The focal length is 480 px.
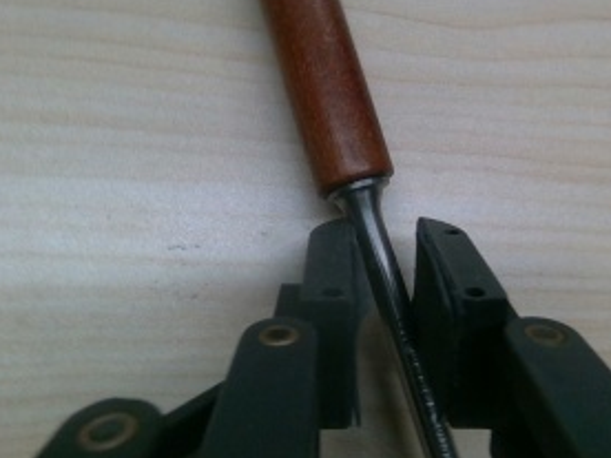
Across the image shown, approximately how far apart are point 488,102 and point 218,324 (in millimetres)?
88

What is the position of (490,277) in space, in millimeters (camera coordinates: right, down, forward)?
(29, 8, 74)

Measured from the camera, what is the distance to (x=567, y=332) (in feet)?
0.22

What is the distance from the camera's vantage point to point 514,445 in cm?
6.7

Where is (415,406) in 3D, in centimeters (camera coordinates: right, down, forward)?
(2.0, 3.2, 8.6)

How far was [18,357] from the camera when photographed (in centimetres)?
10.6

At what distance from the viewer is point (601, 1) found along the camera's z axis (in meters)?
0.13

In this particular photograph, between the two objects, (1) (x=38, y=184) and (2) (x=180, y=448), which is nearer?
(2) (x=180, y=448)

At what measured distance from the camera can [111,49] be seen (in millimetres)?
118

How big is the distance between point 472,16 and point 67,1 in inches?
4.04

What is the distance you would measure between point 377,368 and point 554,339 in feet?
0.16

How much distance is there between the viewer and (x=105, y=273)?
4.34 inches

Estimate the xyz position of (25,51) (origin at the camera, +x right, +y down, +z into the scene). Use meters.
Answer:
(-0.065, -0.041, 0.116)

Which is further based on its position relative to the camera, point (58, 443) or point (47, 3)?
point (47, 3)

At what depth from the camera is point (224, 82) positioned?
11.9 cm

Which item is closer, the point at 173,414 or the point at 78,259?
the point at 173,414

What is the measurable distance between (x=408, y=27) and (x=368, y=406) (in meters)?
0.10

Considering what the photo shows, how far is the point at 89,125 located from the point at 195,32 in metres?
0.03

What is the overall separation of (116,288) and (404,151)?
0.07 metres

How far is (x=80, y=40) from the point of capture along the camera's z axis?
0.386 feet

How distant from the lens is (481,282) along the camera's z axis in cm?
7.4
